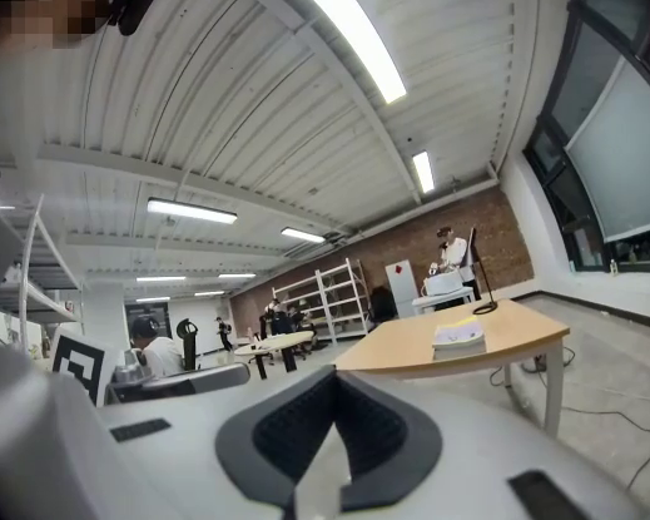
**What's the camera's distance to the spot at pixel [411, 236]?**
Roughly 433.7cm

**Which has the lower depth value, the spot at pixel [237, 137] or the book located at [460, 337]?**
The book located at [460, 337]

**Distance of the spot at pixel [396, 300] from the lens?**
Roughly 386.3cm

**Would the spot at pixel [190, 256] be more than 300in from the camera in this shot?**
No

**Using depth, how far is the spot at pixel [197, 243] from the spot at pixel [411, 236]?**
Roughly 492.7cm

